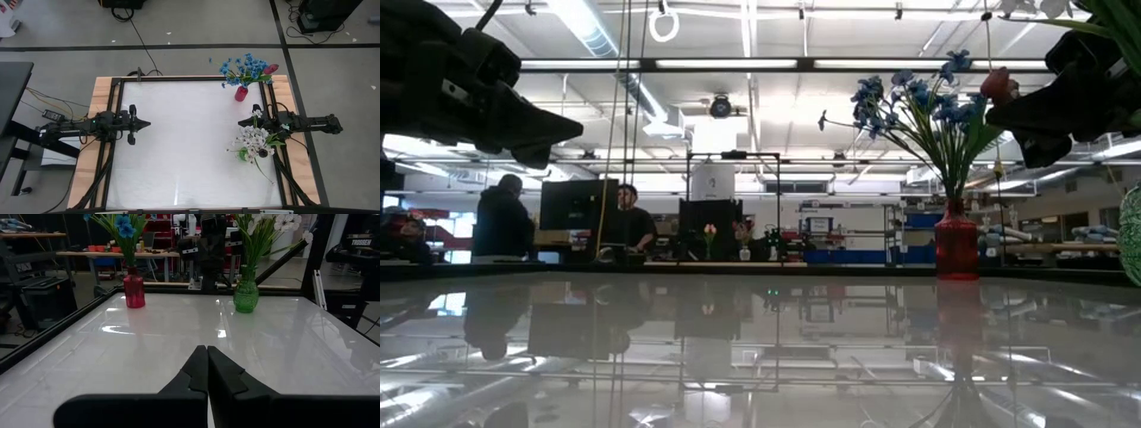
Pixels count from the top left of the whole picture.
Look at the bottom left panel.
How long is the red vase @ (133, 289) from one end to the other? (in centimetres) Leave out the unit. 12.5
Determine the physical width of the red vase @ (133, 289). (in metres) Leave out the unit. 0.057
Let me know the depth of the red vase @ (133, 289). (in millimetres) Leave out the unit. 590
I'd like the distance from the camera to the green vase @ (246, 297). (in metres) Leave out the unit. 0.571
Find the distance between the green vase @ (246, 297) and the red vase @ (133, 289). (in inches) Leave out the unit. 13.4
